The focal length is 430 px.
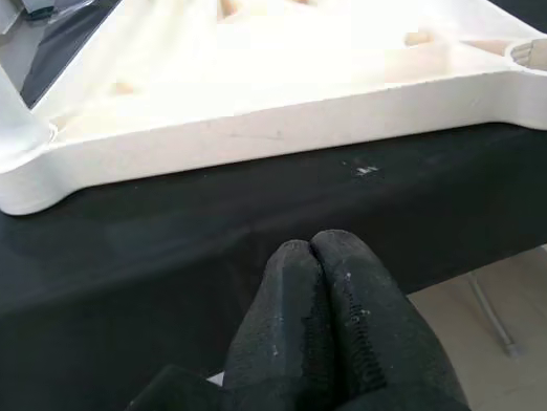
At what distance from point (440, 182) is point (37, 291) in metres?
0.20

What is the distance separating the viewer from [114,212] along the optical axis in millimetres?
231

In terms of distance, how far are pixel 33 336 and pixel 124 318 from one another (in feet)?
0.13

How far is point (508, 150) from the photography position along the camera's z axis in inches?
8.46

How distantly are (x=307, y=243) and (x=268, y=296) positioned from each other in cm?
2.6

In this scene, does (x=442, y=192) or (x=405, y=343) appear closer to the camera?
(x=405, y=343)

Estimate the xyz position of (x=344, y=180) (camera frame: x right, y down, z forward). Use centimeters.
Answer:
(3.6, -1.3, 21.6)

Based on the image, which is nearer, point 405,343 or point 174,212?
point 405,343

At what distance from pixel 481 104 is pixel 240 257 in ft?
0.48

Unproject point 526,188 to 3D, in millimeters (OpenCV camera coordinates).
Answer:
(140, -10, 229)

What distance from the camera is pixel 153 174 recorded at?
9.44 inches

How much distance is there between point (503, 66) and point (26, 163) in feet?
0.80

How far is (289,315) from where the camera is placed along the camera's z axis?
0.226ft

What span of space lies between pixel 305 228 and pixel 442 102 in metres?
0.10

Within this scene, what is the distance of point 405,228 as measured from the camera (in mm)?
221

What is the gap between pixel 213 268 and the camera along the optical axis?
0.674ft

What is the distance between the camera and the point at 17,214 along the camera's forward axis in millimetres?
233

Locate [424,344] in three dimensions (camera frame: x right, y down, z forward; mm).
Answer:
(23, 21, 63)

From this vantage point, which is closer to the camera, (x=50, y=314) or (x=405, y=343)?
(x=405, y=343)

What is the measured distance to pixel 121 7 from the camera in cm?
38.1

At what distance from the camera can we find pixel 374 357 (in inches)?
2.42
